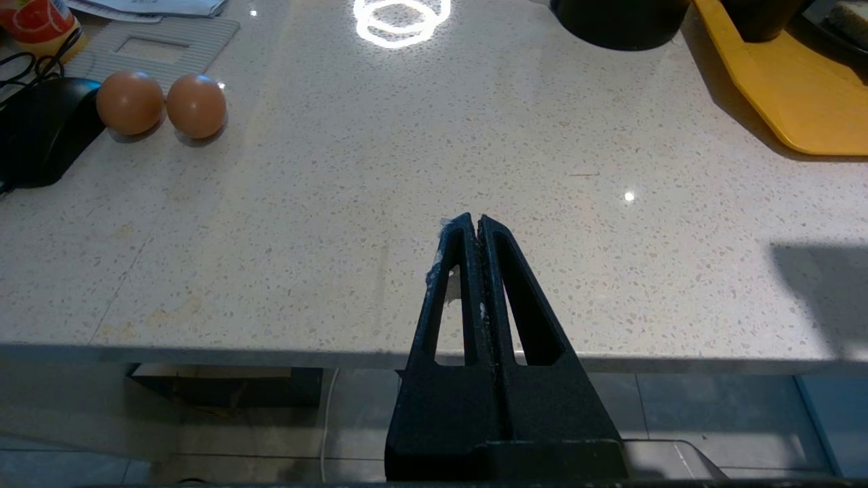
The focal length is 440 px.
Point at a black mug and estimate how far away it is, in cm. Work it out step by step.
Pixel: (619, 24)
Endpoints: (563, 25), (679, 25)
Apparent size = 679 - 563 = 116 px
True size ≈ 11.5 cm
Depth = focal length × true size / apparent size = 440 × 11.5 / 116 = 43.6 cm
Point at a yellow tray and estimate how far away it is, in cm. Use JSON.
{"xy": [803, 87], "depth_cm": 42.1}
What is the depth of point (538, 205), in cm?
34.3
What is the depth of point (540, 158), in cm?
36.9
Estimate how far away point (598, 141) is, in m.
0.380
